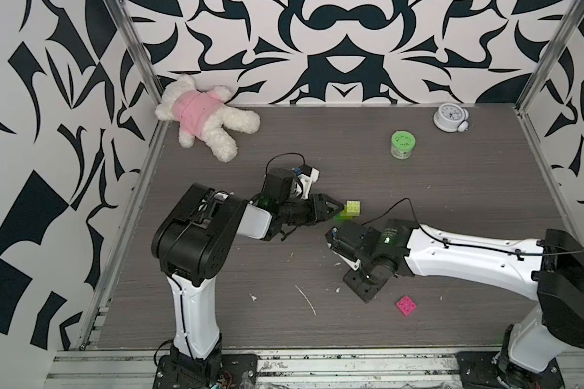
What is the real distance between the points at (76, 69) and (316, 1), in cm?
59.8
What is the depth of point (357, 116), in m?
1.222
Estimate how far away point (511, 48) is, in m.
1.119
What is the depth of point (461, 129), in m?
1.155
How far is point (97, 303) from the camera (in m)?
0.890
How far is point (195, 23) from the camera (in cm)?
103.9
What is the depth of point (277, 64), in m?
1.152
